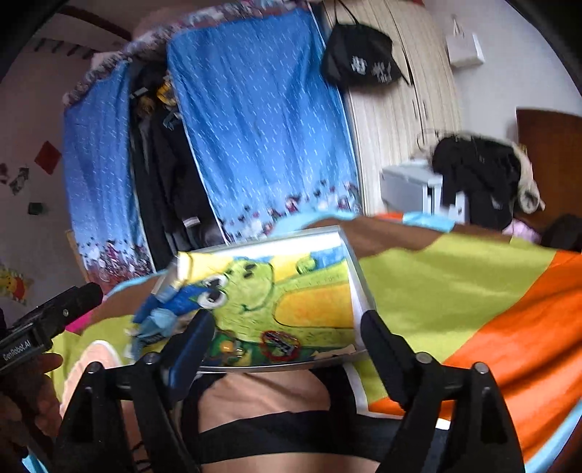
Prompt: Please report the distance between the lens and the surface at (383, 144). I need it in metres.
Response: Roughly 0.86 m.

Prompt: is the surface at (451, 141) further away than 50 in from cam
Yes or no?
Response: no

